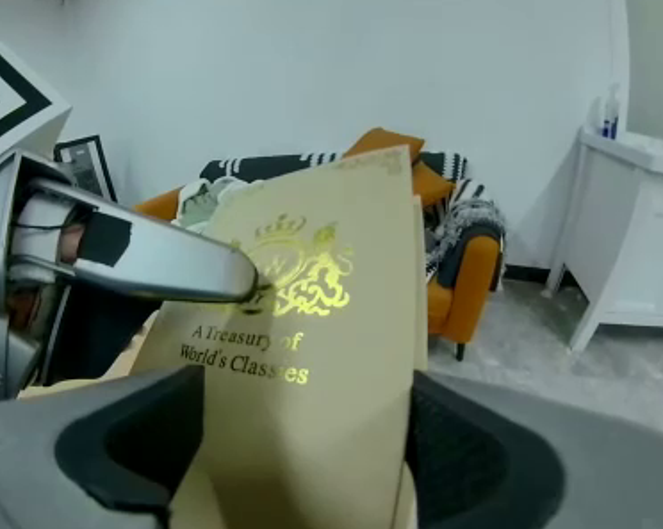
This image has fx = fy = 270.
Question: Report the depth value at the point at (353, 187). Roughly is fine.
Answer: 0.14 m

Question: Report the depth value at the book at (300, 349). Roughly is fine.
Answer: 0.11 m

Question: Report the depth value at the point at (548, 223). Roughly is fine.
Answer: 1.11 m

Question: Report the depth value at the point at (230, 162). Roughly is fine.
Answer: 1.51 m

